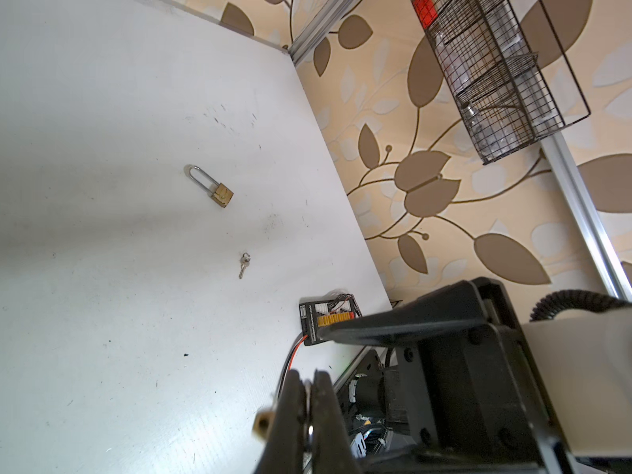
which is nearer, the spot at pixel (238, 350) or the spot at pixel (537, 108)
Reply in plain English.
In this photo, of the spot at pixel (238, 350) and the spot at pixel (537, 108), the one closer to the camera is the spot at pixel (238, 350).
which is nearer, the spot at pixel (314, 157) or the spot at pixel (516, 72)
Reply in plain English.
In this photo, of the spot at pixel (314, 157) and the spot at pixel (516, 72), the one closer to the camera is the spot at pixel (516, 72).
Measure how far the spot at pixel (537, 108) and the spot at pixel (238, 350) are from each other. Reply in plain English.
Straight-line distance, the spot at pixel (537, 108) to the spot at pixel (238, 350): 25.0 inches.
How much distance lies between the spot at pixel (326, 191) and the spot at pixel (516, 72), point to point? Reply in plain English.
The vector from the spot at pixel (326, 191) to the spot at pixel (516, 72) has a length of 16.2 inches.
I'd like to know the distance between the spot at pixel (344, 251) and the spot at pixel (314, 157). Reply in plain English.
The distance of the spot at pixel (344, 251) from the spot at pixel (314, 157) is about 9.0 inches.
